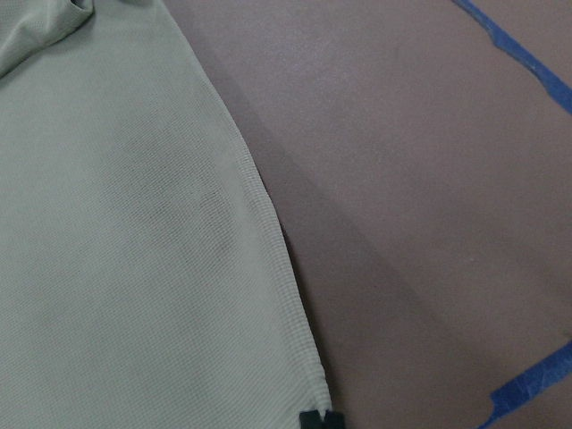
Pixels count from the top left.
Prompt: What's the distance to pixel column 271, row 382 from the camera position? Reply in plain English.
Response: The camera is 195 mm from pixel column 271, row 382.

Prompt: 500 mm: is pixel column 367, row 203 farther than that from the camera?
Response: No

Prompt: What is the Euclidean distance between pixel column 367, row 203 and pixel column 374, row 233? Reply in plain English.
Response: Close to 17 mm.

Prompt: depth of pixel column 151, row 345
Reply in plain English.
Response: About 225 mm.

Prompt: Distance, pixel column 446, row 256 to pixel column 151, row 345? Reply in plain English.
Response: Around 161 mm.

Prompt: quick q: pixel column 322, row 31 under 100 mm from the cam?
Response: No

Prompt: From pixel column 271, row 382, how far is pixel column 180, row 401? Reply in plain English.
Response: Somewhere around 53 mm.

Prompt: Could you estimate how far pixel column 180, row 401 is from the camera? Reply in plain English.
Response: That's 213 mm.

